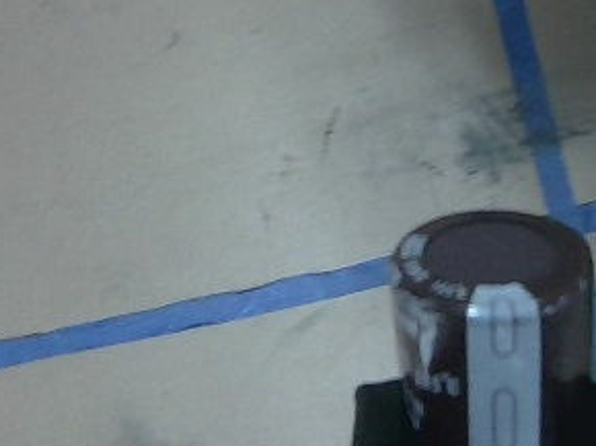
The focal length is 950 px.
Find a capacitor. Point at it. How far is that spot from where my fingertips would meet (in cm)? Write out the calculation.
Where the fingertips would meet: at (494, 443), depth: about 16.0 cm
Capacitor: at (490, 284), depth: about 13.6 cm
Ahead = object depth - fingertip depth = 13.6 - 16.0 = -2.4 cm
Right of the fingertips: about -0.2 cm
Down from the fingertips: about -3.2 cm
Total distance = sqrt(ahead^2 + right^2 + down^2) = sqrt((-2.4)^2 + (-0.2)^2 + (-3.2)^2) = 4.0 cm
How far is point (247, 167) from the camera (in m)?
0.329
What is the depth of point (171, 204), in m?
0.333
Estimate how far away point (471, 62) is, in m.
0.318
